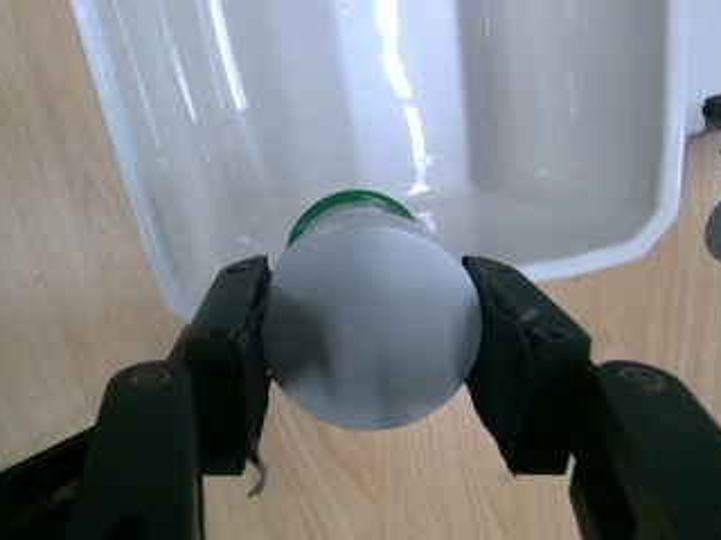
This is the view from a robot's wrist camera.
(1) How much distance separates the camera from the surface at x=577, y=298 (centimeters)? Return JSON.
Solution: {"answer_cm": 32.3}
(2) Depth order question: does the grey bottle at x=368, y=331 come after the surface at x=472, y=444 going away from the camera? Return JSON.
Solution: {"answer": false}
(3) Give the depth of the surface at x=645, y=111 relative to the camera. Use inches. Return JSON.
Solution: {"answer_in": 10.2}
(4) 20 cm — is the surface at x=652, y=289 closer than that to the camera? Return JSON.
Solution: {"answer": false}
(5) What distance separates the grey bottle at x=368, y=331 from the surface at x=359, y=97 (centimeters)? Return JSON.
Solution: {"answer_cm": 21.1}
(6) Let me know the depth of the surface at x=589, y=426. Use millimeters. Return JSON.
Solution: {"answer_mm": 72}
